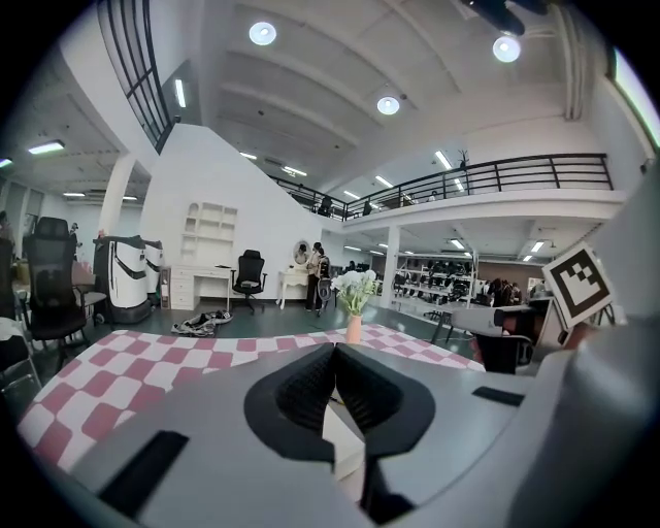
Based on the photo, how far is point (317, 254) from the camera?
3.193 metres

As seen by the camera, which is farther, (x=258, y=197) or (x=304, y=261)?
(x=304, y=261)

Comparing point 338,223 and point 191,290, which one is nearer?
point 191,290

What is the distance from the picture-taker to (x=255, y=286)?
108.04 inches

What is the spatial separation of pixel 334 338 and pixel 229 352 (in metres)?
0.400

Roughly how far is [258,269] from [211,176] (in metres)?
2.119

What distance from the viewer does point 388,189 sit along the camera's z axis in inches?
178.49

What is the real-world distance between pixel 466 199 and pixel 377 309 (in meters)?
3.462

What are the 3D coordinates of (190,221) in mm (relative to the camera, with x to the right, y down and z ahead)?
(-2673, -849, 2268)

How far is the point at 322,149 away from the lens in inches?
229.23

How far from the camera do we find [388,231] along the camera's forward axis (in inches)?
201.78

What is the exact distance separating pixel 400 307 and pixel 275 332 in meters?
3.615

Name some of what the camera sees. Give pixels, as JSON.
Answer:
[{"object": "lid", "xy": [341, 438]}]

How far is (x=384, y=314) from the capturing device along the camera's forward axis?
3.844m

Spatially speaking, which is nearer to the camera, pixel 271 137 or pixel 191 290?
pixel 191 290

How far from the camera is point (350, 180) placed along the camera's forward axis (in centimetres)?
628.0

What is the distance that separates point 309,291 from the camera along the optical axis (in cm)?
326.9

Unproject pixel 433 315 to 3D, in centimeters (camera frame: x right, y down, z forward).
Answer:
(282.3, 136.7, 381.4)
